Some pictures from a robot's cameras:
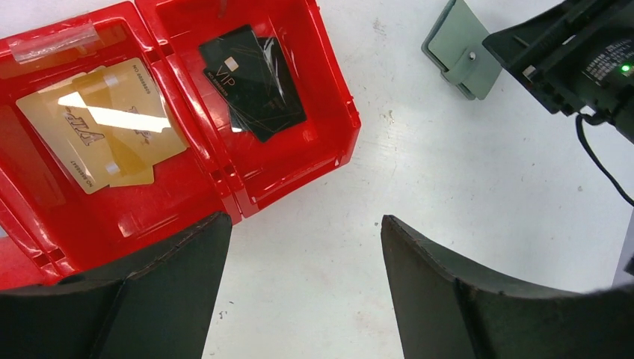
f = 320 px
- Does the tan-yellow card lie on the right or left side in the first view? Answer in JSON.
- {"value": "left"}
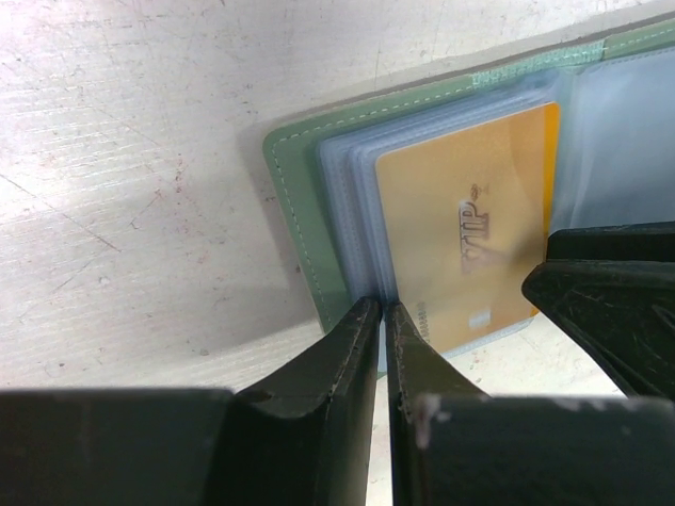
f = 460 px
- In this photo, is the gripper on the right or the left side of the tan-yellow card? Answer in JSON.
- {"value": "left"}
